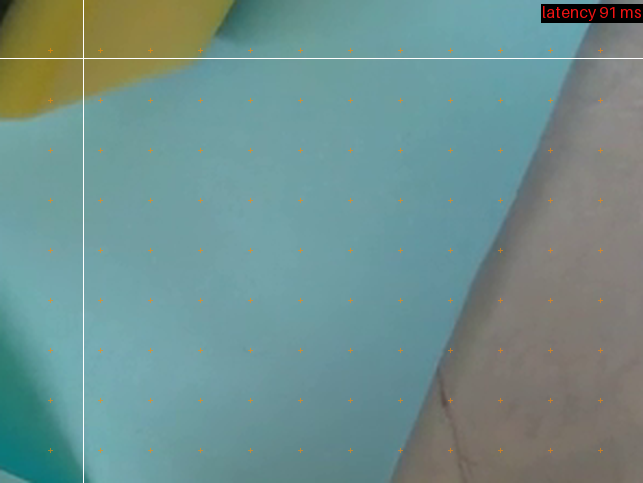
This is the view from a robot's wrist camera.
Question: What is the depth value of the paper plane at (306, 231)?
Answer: approx. 0.088m

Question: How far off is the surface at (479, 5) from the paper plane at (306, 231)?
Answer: approx. 0.026m

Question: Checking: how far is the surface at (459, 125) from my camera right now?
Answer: approx. 0.087m

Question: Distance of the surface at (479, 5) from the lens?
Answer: approx. 0.086m

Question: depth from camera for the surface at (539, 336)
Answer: approx. 0.086m

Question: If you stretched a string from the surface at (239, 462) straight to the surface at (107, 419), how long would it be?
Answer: approx. 0.015m

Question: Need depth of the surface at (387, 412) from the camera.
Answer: approx. 0.087m

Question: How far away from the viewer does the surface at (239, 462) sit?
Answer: approx. 0.088m

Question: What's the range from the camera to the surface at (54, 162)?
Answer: approx. 0.092m

